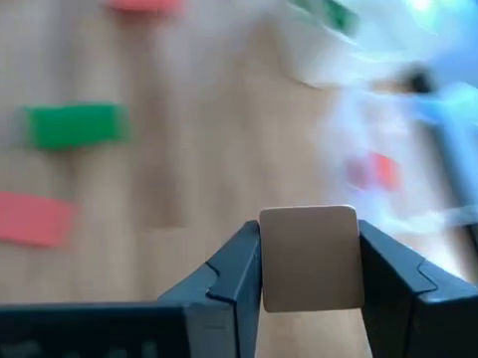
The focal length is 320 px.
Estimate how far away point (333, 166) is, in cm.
34.7
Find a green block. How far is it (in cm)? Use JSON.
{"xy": [82, 124], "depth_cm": 23.2}
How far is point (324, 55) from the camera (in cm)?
31.8
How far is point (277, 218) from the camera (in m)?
0.093
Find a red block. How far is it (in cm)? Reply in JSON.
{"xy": [24, 219], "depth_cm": 20.6}
